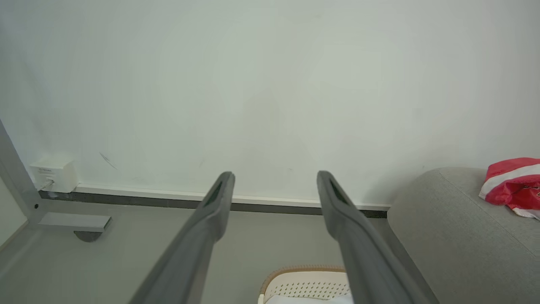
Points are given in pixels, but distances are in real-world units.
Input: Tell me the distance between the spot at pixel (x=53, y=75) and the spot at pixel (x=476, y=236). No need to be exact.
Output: The distance is about 1036 mm.
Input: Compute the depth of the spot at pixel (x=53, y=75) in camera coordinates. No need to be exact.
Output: 463 mm, roughly.
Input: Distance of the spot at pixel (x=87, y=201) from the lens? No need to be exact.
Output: Close to 648 mm.
